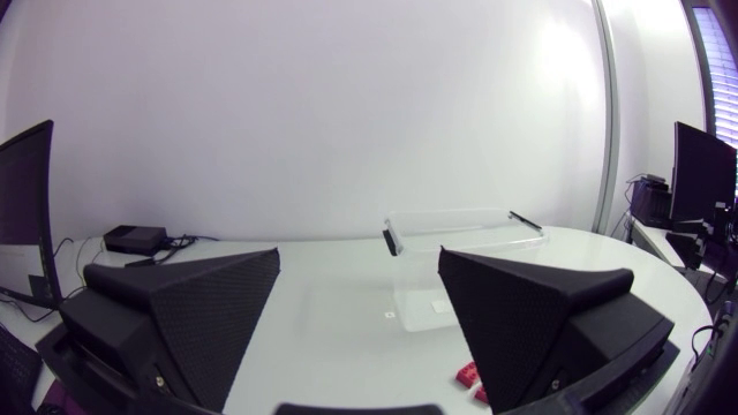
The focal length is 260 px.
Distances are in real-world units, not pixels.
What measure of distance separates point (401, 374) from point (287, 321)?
23.2 centimetres

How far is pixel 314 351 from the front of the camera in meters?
0.36

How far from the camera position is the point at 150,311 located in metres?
0.04

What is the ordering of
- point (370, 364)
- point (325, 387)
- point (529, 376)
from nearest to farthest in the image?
1. point (529, 376)
2. point (325, 387)
3. point (370, 364)

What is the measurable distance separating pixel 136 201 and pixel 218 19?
2.261 feet

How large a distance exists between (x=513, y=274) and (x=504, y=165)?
945mm

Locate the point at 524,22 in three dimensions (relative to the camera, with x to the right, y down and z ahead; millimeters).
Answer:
(663, -661, 731)

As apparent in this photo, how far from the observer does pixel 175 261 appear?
0.60 metres

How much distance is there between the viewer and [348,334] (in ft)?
1.33

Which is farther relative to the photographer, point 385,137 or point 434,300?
point 385,137

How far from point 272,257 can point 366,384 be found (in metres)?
0.32

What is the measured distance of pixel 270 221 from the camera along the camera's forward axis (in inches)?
30.78

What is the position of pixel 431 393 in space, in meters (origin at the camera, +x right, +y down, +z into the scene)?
(0.103, 0.287, 0.270)

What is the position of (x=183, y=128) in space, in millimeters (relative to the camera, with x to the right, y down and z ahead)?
(-548, -187, 676)

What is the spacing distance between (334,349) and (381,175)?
1.759ft

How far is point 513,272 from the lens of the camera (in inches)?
2.23

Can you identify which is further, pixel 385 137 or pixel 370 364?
pixel 385 137

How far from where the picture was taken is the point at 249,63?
665 mm

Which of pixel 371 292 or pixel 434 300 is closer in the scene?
pixel 434 300

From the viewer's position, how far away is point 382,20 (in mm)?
683

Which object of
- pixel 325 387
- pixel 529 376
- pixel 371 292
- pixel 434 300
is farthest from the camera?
pixel 371 292

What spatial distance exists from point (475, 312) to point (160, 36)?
1.03m

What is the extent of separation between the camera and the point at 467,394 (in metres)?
0.26
